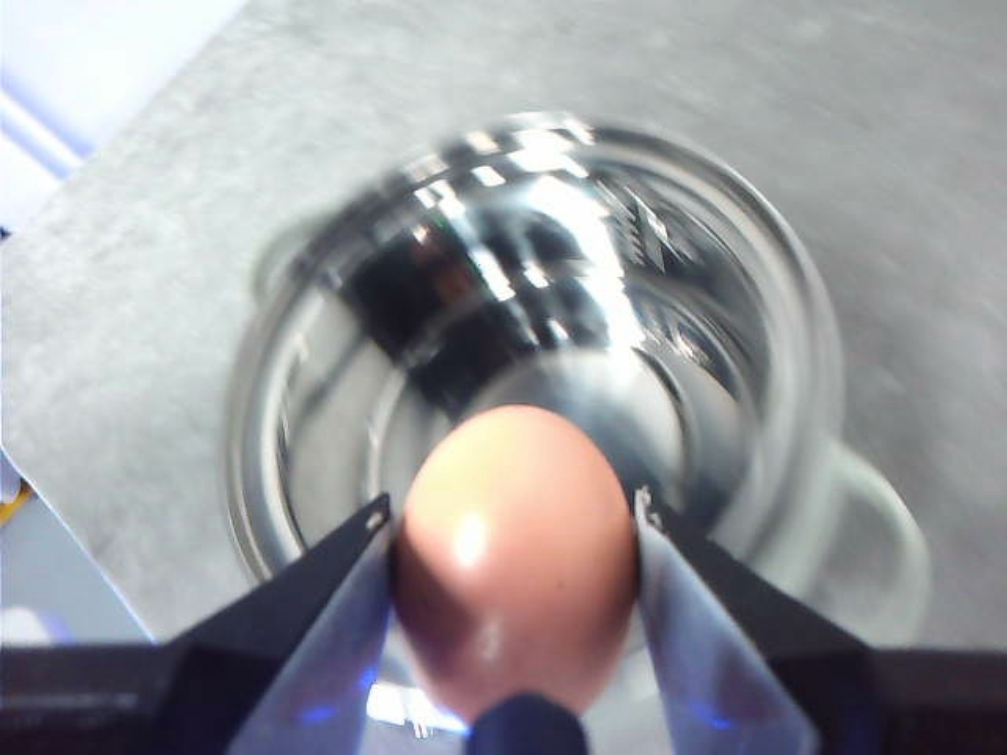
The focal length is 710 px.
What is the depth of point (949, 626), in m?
0.309
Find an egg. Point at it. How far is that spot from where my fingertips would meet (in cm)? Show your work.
Where the fingertips would meet: at (515, 511), depth ~ 13.4 cm
Egg: at (515, 541), depth ~ 10.7 cm
Forward = object depth - fingertip depth = 10.7 - 13.4 = -2.7 cm
Right of the fingertips ~ 0.0 cm
Down from the fingertips ~ -0.1 cm
Total distance = sqrt(forward**2 + right**2 + down**2) = sqrt((-2.7)**2 + 0.0**2 + (-0.1)**2) = 2.7 cm
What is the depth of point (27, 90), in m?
1.096
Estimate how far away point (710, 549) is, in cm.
10.7
